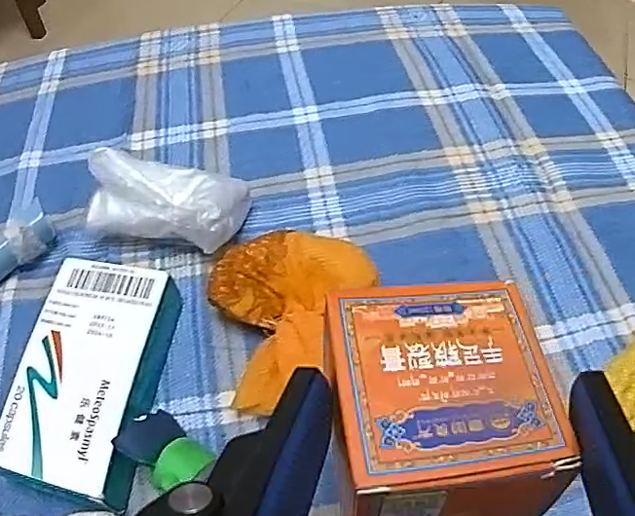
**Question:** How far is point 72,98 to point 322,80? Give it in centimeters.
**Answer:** 15.0

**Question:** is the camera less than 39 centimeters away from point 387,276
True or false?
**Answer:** true

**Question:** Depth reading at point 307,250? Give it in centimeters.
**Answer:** 21.5

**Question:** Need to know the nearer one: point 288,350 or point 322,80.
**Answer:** point 288,350

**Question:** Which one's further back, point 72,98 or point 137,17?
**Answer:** point 137,17

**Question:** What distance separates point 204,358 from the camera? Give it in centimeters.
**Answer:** 22.0

